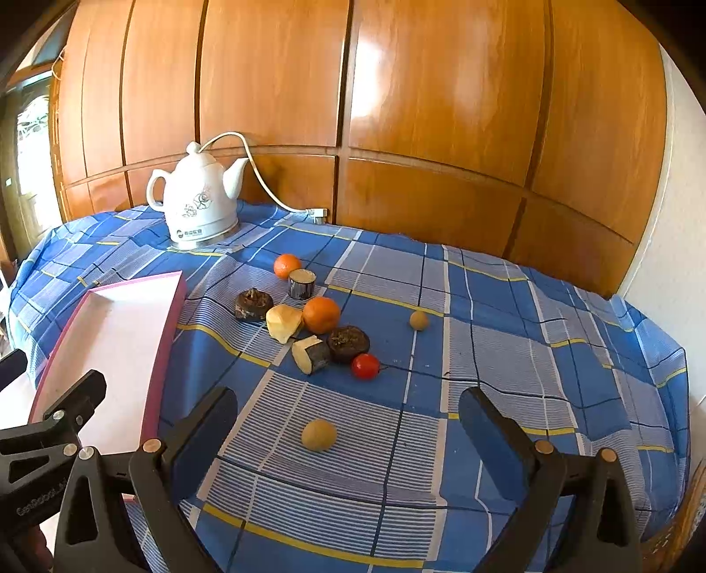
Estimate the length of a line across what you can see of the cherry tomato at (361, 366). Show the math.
Real span ≈ 2.7 cm
Endpoints: (351, 366), (379, 366)
Apparent span = 379 - 351 = 28 px
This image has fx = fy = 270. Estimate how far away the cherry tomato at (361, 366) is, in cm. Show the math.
Distance = focal length × real span / apparent span = 270 × 2.7 / 28 = 26.0 cm
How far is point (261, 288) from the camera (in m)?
0.361
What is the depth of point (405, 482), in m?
0.178
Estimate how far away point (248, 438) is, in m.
0.196
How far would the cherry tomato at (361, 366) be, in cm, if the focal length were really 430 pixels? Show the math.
Distance = focal length × real span / apparent span = 430 × 2.7 / 28 = 41.5 cm
